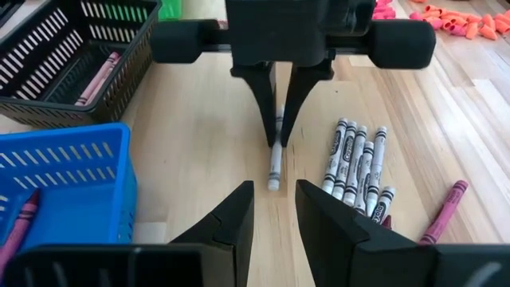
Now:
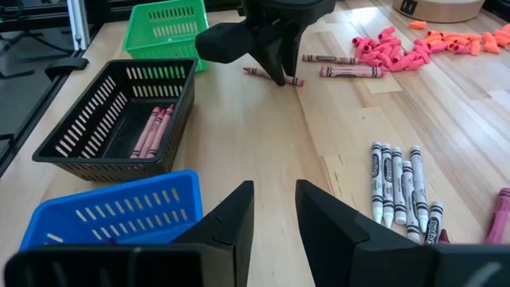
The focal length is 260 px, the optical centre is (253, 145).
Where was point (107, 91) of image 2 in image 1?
[56, 26]
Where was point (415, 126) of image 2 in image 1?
[388, 106]
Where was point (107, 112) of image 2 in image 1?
[54, 51]
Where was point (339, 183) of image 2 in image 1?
[294, 157]
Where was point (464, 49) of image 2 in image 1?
[459, 30]
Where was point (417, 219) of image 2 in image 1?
[365, 203]
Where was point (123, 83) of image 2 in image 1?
[78, 19]
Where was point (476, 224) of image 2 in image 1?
[423, 213]
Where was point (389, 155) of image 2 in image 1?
[352, 134]
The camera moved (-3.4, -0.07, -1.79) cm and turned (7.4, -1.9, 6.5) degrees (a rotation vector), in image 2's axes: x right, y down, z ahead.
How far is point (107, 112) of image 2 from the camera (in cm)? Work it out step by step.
In image 1: (54, 51)
Lens distortion: small
With the camera's turn undone = (54, 51) rotated by (-7.4, 1.9, -6.5) degrees = (66, 110)
Disparity in x = 66 - 107 = -41 px
Pixels from centre = 66 - 253 = -187 px
Depth = (focal length * move right - pixels from centre * move ahead) / disparity = (260 * (-3.4) - (-187) * (-1.79)) / (-41) = (-884 - 334.73) / (-41) = -1218.73 / (-41) = 29.7 cm
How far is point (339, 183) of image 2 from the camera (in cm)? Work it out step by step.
In image 1: (294, 157)
Lens distortion: small
With the camera's turn undone = (294, 157) rotated by (-7.4, 1.9, -6.5) degrees = (307, 186)
Disparity in x = 307 - 339 = -32 px
Pixels from centre = 307 - 253 = 54 px
Depth = (focal length * move right - pixels from centre * move ahead) / disparity = (260 * (-3.4) - 54 * (-1.79)) / (-32) = (-884 - (-96.66)) / (-32) = -787.34 / (-32) = 24.6 cm
